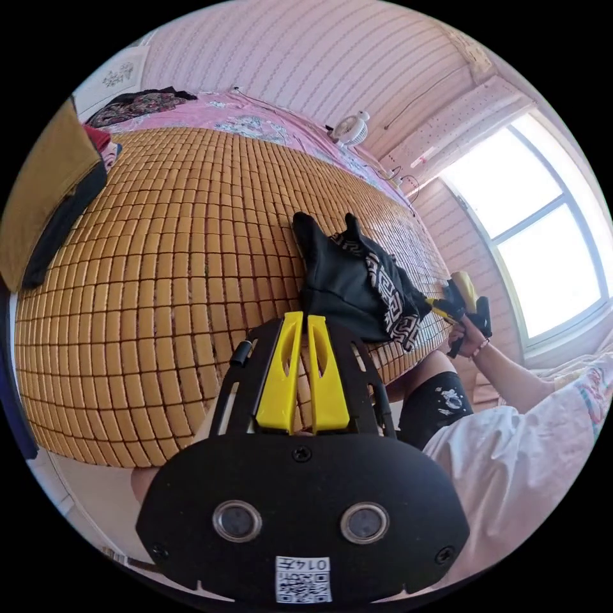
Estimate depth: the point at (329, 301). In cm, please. 26.1
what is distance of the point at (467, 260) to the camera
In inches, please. 46.2
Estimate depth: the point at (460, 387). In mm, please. 363
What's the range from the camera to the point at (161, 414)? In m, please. 0.136
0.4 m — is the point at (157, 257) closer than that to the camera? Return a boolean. true
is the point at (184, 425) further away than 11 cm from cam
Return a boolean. true
